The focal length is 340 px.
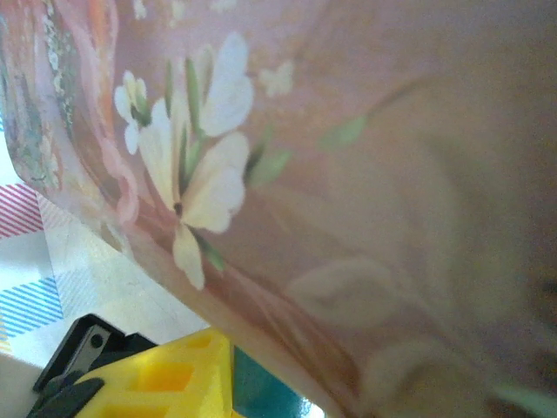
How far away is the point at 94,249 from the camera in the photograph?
0.376 meters

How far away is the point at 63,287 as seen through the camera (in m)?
0.541

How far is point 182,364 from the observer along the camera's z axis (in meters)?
0.069

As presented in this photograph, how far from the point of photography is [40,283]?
24.05 inches

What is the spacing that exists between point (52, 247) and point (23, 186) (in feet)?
0.459

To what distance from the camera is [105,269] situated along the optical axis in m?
0.359

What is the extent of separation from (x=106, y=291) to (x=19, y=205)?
34.2cm

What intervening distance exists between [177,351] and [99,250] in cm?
33.2

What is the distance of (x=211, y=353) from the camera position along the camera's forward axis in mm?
72

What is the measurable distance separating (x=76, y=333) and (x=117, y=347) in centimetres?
2.2

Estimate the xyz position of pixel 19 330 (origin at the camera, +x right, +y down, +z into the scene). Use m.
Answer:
(-0.448, 0.211, 0.595)

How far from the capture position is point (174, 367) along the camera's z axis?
0.227 feet

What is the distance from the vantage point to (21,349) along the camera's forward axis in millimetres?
598

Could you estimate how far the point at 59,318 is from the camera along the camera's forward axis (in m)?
0.637

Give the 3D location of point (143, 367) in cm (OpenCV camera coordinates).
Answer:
(-2.6, 3.2, 6.8)

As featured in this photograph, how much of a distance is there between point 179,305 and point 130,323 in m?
0.121

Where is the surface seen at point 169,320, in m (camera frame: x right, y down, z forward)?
(-0.083, 0.087, 0.269)

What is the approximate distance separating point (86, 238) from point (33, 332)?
365 mm

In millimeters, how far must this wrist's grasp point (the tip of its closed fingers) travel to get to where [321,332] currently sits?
41
